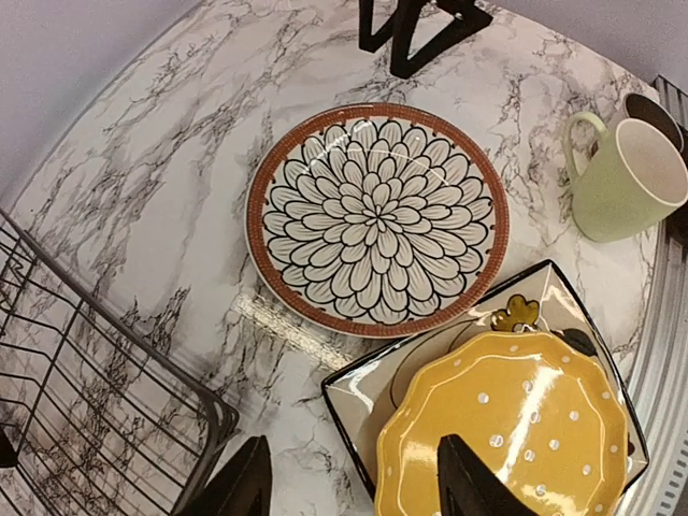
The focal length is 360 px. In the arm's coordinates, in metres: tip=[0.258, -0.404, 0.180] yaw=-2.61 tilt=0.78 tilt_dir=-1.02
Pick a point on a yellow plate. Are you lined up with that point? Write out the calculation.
Yellow plate: at (529, 402)
Spot straight below the gripper: (360, 421)
Error right in the picture ≈ 0.123 m
Error up in the picture ≈ 0.003 m
Picture right, in the arm's axes = (cos(yaw), sin(yaw)) = (cos(-2.61), sin(-2.61)) = (-0.862, -0.507)
Picture up, in the arm's axes = (-sin(yaw), cos(yaw)) = (0.507, -0.862)
Move = error right × picture right + error up × picture up = 0.123 × (-0.862, -0.507) + 0.003 × (0.507, -0.862) = (-0.105, -0.065) m
Goal = tip + move = (0.258, -0.404) + (-0.105, -0.065) = (0.153, -0.469) m
Distance to move = √((-0.105)² + (-0.065)²) = 0.123 m
Lined up (within 0.02 m)? 0.123 ≥ 0.02, so no
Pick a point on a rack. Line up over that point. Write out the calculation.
Rack: at (111, 427)
Spot straight below the gripper: (360, 421)
Error right in the picture ≈ -0.203 m
Error up in the picture ≈ -0.021 m
Picture right, in the arm's axes = (cos(yaw), sin(yaw)) = (cos(-2.61), sin(-2.61)) = (-0.862, -0.507)
Picture up, in the arm's axes = (-sin(yaw), cos(yaw)) = (0.507, -0.862)
Move = error right × picture right + error up × picture up = -0.203 × (-0.862, -0.507) + (-0.021) × (0.507, -0.862) = (0.164, 0.121) m
Goal = tip + move = (0.258, -0.404) + (0.164, 0.121) = (0.422, -0.283) m
Distance to move = √(0.164² + 0.121²) = 0.204 m
Lined up before moving (within 0.02 m)? 0.204 ≥ 0.02, so no
